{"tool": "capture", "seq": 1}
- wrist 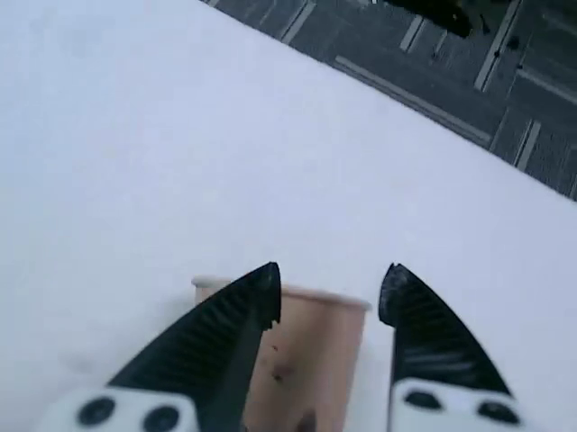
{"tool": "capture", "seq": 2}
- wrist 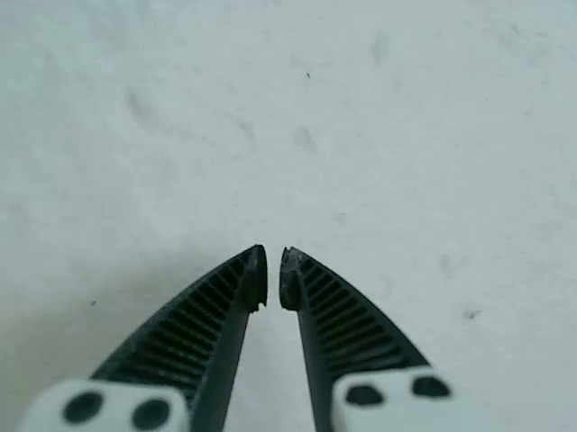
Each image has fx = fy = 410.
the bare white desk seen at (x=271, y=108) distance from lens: 15.7 cm.
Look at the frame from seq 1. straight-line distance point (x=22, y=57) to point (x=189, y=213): 12.7 cm.
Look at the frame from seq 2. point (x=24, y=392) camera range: 12.5 cm.
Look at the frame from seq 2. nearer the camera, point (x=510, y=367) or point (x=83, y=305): Point (x=83, y=305).
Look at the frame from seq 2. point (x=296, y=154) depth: 15.5 cm.
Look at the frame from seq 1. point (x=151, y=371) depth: 8.6 cm.
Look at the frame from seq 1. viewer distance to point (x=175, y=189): 21.7 cm.
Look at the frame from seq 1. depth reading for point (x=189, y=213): 21.5 cm.
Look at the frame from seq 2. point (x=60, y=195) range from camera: 13.7 cm.
